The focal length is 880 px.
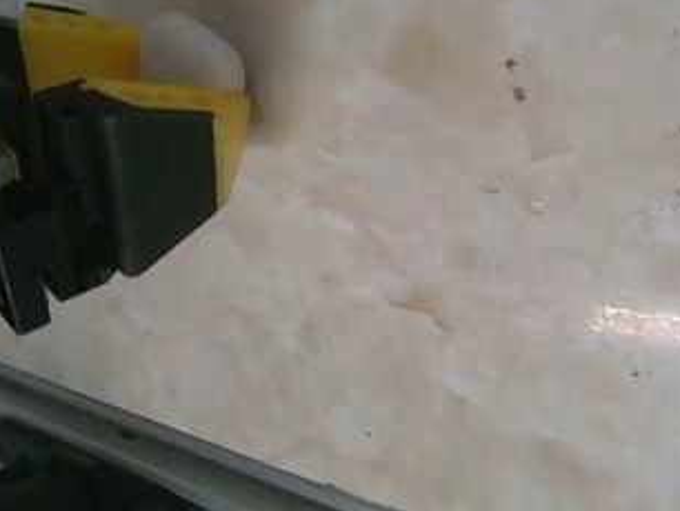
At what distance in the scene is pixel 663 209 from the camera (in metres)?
0.214

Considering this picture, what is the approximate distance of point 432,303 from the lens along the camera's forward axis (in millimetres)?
283

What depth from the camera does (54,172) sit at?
261 millimetres

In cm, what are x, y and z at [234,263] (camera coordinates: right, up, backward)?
(-4.1, -0.3, -35.6)

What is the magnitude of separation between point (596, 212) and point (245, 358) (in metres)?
0.185

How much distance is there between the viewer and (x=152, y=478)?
0.466 metres

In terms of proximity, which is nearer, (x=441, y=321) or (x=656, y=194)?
(x=656, y=194)

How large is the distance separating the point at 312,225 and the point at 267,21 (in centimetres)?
7.2

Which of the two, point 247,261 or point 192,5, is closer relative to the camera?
point 192,5

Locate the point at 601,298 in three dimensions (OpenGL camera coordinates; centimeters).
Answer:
(7.2, -1.2, -23.5)

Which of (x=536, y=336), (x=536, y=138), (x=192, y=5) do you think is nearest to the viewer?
(x=536, y=138)

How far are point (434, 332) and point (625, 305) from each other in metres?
0.073

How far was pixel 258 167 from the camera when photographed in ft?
1.071

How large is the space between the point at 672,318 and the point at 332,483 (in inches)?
6.88

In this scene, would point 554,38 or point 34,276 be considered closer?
point 554,38

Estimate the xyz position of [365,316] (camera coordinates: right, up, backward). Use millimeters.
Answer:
(10, -21, -308)

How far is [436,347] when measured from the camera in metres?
0.287

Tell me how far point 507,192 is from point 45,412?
1.240 feet

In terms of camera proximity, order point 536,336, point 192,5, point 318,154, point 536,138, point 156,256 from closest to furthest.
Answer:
1. point 536,138
2. point 536,336
3. point 156,256
4. point 318,154
5. point 192,5

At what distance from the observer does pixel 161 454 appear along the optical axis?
454mm

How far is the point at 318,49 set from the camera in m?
0.286

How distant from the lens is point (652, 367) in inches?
9.05

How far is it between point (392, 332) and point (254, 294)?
0.241 ft
